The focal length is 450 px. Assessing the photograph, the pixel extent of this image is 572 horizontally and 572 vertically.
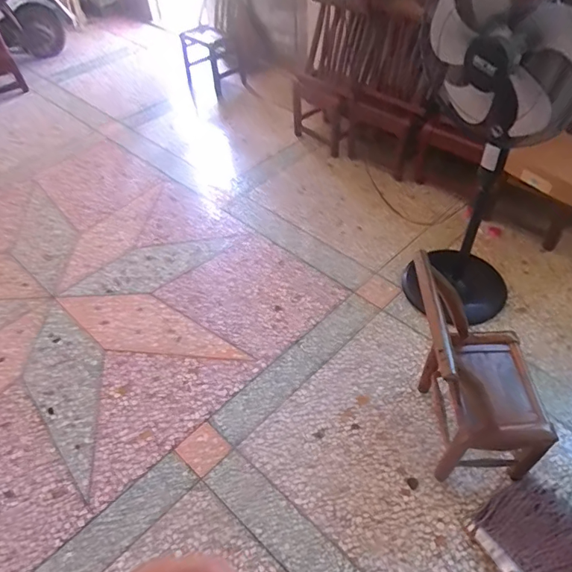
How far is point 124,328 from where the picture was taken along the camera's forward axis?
181.0 cm

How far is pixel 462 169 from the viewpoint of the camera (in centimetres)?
212.2

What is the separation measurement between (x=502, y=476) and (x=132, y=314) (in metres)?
1.487

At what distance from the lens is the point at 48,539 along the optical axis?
126.6 centimetres

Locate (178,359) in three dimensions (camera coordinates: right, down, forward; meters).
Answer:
(-0.407, 0.291, 1.703)

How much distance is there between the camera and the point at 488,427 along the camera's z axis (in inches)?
44.39

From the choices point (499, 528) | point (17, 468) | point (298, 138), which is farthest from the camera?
point (298, 138)

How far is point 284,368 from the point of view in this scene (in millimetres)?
1655

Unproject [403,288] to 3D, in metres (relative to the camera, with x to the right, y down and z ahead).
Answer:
(0.512, 0.021, 1.932)

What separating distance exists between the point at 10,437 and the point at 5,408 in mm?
132

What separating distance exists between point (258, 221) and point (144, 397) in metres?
1.048

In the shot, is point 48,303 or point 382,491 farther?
point 48,303

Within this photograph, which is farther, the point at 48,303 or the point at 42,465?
the point at 48,303

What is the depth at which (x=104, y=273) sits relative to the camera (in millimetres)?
2047

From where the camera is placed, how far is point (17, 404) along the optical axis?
1590 millimetres

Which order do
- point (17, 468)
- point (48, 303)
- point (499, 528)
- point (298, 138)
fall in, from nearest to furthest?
1. point (499, 528)
2. point (17, 468)
3. point (48, 303)
4. point (298, 138)

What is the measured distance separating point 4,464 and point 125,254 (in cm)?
100.4

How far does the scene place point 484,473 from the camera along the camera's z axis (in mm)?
1334

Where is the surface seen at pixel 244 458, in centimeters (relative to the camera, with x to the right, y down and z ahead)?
(-13.5, 57.1, 141.9)

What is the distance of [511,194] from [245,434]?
1473 millimetres

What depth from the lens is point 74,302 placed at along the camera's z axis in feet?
6.345

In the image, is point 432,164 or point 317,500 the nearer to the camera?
point 317,500

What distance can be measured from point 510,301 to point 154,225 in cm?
169.2
